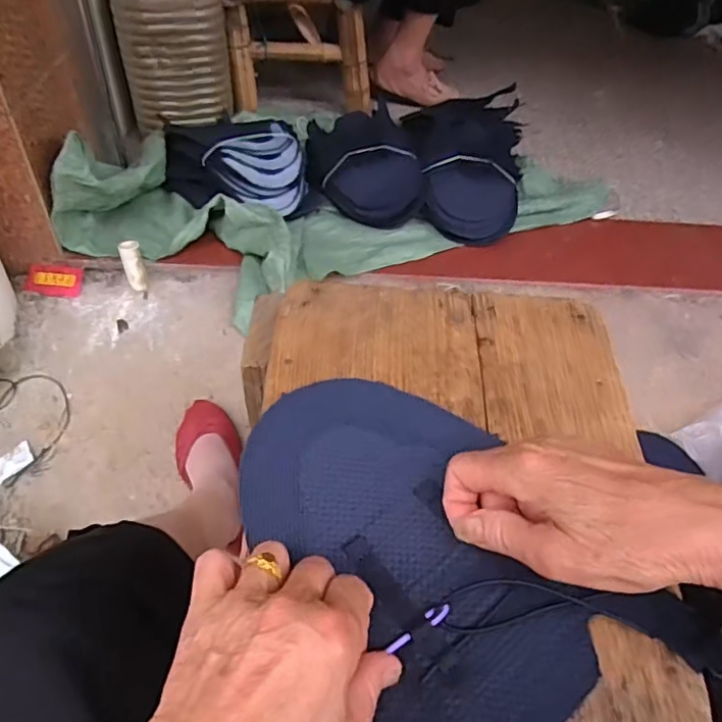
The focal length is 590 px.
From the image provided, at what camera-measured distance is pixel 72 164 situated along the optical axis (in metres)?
0.87

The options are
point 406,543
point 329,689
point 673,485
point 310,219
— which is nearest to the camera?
point 329,689

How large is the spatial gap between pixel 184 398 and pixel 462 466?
2.105ft

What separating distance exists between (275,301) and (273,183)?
644mm

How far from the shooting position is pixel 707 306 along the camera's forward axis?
102.3 centimetres

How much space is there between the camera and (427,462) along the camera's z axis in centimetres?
36.1

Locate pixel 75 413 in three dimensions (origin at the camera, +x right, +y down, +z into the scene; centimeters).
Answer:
(-41.8, 7.7, 86.4)

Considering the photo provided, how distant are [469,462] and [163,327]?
72.9cm

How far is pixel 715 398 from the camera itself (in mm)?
929

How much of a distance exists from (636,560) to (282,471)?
19.2 centimetres

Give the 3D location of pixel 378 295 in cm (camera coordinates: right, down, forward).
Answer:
(1.4, -5.0, 44.6)

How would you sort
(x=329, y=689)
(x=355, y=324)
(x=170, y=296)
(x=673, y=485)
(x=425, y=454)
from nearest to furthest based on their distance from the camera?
1. (x=329, y=689)
2. (x=673, y=485)
3. (x=425, y=454)
4. (x=355, y=324)
5. (x=170, y=296)

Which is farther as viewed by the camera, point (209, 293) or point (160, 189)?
point (160, 189)

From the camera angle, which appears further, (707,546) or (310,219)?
(310,219)

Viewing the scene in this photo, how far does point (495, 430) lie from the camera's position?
380mm

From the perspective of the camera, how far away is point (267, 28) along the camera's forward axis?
49.28 inches

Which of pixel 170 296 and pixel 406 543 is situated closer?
pixel 406 543

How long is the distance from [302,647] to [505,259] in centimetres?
93.2

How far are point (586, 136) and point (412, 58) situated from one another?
18.05 inches

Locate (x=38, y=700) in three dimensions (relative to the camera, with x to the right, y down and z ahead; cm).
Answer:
(-16.4, 17.2, 30.0)

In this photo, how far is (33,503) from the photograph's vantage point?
803 mm

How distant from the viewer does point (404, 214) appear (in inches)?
42.53

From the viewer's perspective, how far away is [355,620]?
246mm
